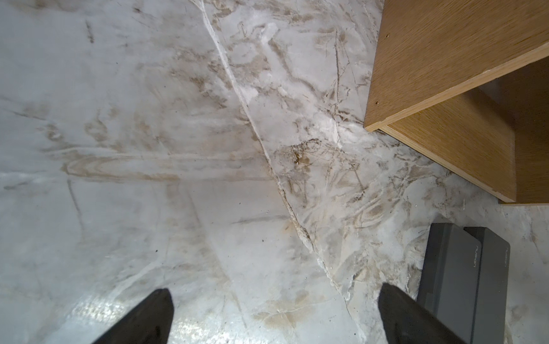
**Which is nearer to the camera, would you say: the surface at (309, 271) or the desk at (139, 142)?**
the desk at (139, 142)

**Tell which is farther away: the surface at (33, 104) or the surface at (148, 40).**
the surface at (148, 40)

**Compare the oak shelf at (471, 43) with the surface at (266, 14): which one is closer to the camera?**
the oak shelf at (471, 43)

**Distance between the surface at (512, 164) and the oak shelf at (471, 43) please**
309 mm

